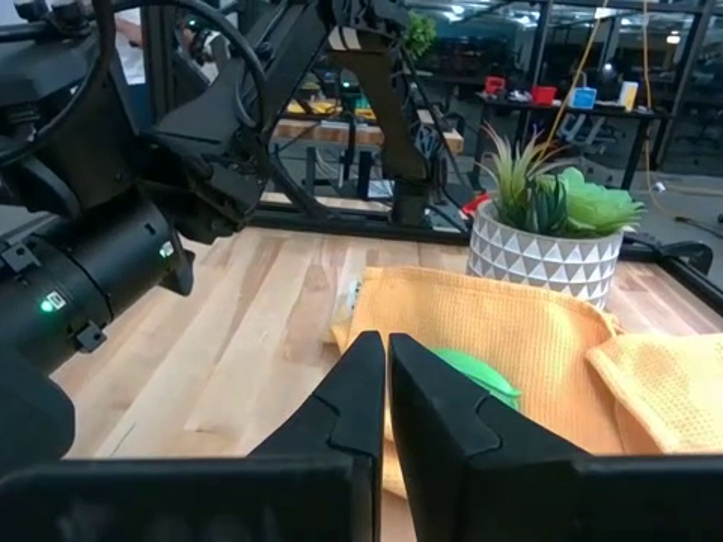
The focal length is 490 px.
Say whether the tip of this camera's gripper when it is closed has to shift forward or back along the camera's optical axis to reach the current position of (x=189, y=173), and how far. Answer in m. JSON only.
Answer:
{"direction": "forward", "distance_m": 0.133}

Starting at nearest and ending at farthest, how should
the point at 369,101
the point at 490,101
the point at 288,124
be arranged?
the point at 369,101, the point at 288,124, the point at 490,101

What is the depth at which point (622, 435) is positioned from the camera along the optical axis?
12.84 inches

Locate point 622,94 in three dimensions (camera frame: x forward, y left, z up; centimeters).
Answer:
(344.5, -182.3, 123.6)

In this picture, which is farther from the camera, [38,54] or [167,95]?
[167,95]

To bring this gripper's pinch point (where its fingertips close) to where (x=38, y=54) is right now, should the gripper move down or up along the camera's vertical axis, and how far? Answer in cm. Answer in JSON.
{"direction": "up", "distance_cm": 9.6}

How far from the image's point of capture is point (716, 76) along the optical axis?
11.917ft

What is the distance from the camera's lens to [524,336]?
14.91 inches

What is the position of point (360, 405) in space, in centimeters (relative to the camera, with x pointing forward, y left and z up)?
(7.1, 0.0, -1.9)

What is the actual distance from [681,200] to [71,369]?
448.9 cm

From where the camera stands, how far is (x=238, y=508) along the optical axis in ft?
0.116

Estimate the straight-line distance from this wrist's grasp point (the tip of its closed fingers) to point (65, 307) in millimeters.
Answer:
149

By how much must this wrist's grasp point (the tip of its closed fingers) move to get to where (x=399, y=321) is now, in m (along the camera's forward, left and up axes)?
(0.307, -0.024, -0.024)

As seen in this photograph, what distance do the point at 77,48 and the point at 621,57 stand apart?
13.810 feet

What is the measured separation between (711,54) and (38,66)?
458.6 cm

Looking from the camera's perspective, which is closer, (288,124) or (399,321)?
(399,321)

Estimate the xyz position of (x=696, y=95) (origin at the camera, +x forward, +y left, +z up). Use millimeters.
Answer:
(3692, -2502, 1311)

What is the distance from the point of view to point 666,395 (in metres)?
0.316

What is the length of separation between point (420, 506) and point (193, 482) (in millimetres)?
59

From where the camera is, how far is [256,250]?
0.653 meters

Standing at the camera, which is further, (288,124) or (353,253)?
(288,124)

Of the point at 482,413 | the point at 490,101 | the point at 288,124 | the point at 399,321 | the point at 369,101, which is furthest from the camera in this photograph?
the point at 490,101

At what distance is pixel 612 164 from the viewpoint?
12.285ft

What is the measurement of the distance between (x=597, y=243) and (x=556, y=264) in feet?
0.122

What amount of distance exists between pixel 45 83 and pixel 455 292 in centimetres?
31.4

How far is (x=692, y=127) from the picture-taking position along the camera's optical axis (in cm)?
378.6

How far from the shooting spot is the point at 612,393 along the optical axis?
0.327 meters
